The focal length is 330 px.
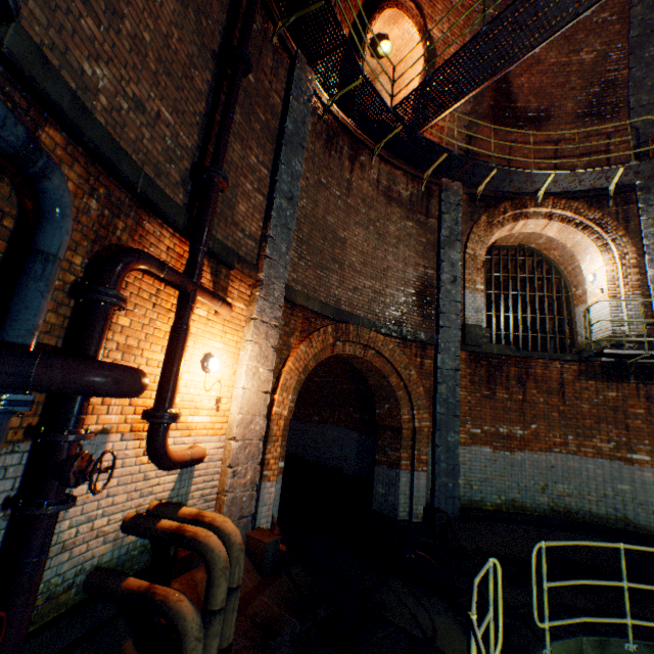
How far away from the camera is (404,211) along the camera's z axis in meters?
9.38

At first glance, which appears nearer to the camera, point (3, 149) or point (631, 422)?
point (3, 149)

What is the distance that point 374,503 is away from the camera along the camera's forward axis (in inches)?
326

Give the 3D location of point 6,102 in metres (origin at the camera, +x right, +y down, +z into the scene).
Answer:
(-2.15, -1.50, 2.19)

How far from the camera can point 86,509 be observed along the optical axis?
312 centimetres

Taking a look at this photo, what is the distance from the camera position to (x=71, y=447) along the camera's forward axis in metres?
2.57

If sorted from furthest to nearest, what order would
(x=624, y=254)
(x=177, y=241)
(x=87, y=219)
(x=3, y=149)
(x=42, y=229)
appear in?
(x=624, y=254) → (x=177, y=241) → (x=87, y=219) → (x=42, y=229) → (x=3, y=149)

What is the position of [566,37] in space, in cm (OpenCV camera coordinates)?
(726, -878, 991)

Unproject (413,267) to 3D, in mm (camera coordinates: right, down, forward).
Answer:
(2416, -1672, 9148)

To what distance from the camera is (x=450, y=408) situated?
840 cm

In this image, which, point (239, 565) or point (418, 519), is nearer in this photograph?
point (239, 565)

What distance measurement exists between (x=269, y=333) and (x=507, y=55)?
7.19 meters

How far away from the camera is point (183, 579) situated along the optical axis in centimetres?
407

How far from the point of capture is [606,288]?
29.9 feet

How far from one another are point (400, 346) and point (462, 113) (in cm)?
776

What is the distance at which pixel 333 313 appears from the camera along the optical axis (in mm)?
7289

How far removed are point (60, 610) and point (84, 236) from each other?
335 centimetres

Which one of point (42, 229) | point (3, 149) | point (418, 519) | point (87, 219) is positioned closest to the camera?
point (3, 149)

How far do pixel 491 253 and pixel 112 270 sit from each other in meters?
13.1

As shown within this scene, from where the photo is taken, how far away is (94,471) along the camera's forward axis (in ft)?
8.05

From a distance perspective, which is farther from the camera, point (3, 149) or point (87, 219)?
point (87, 219)

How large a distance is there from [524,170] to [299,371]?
337 inches

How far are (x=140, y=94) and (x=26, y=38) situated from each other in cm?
139
